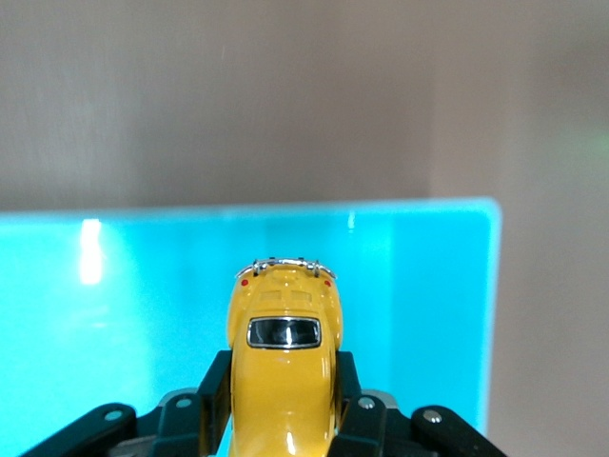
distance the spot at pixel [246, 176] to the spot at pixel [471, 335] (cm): 18.8
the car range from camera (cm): 12.6
